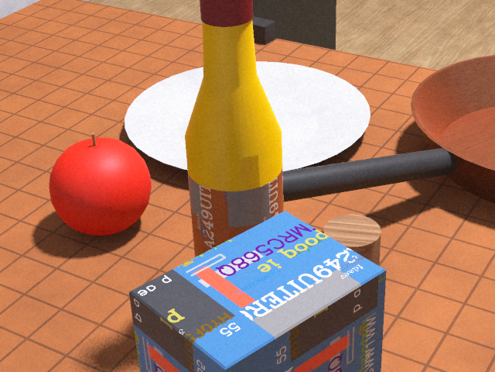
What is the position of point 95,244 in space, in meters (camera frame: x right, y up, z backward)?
(-0.118, -0.045, -0.703)

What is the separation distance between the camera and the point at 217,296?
388mm

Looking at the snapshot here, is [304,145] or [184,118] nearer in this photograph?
[304,145]

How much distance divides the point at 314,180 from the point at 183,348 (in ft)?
0.961

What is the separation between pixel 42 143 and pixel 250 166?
36.5 cm

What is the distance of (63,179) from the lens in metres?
0.675

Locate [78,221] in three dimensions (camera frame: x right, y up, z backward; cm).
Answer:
(-12.7, -2.7, -68.0)

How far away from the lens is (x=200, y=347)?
361mm

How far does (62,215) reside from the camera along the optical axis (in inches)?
27.05

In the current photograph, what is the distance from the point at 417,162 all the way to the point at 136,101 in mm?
304

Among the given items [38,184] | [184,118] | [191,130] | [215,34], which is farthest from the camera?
[184,118]

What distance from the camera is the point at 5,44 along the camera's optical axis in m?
1.054

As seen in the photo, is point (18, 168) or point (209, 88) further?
point (18, 168)

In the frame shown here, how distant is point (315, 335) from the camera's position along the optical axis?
1.257 feet

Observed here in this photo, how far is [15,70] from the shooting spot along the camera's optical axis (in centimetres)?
98.9

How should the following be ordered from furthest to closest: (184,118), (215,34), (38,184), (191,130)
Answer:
(184,118), (38,184), (191,130), (215,34)

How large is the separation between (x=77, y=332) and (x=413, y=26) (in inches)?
93.47

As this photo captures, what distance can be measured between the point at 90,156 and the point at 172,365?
1.042 ft

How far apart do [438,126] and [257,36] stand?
285 mm

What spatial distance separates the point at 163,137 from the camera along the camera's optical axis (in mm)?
825

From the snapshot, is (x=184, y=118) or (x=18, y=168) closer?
(x=18, y=168)

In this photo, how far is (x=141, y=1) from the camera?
3105 millimetres

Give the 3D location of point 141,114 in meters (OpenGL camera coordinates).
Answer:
(-0.101, 0.068, -0.855)
